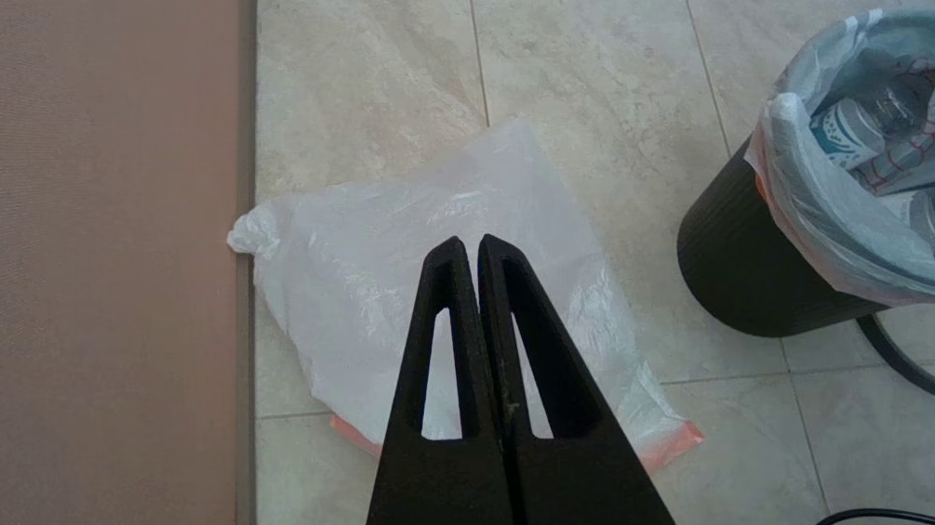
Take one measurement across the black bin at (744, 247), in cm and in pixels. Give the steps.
Physical size ≈ 17.6 cm
Edges: (701, 195), (813, 329)
Apparent size = sqrt((813 - 701)^2 + (329 - 195)^2) = 175 px
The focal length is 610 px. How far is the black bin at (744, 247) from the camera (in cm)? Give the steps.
Depth = focal length * physical size / apparent size = 610 * 17.6 / 175 = 61.3 cm
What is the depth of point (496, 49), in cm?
84.3
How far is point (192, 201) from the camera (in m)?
0.542
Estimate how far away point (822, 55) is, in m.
0.491
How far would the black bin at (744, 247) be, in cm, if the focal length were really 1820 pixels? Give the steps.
Depth = focal length * physical size / apparent size = 1820 * 17.6 / 175 = 183.0 cm
